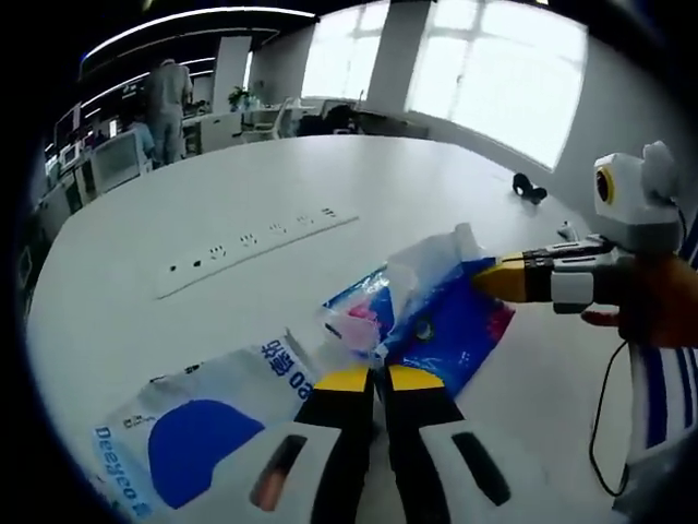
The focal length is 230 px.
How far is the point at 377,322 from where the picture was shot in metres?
0.124

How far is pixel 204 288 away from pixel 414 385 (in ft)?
0.703

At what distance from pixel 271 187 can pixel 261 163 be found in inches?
6.71

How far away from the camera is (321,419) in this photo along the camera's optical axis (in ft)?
0.210

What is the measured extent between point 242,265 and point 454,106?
2.514 metres

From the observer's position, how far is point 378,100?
232.3cm

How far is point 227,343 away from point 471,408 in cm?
20.7

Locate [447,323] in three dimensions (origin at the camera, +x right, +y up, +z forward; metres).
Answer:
(0.051, -0.037, 0.147)

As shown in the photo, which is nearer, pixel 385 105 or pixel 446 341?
pixel 446 341

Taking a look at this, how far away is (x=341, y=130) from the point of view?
207.8cm

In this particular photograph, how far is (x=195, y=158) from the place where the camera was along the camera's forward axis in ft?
1.581

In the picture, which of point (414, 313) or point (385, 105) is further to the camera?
point (385, 105)

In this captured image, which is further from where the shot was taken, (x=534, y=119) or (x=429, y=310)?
(x=534, y=119)

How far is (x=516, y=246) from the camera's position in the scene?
0.387 m

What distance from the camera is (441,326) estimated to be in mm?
145

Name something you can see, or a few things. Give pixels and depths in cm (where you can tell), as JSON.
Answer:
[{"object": "white table", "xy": [251, 197], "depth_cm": 33.6}, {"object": "black cable", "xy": [602, 394]}, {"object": "long white power strip", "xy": [256, 241], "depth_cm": 25.5}]

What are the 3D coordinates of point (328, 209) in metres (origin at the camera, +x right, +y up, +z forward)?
(-0.066, 0.092, 0.342)

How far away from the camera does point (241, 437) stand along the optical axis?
9.6 cm
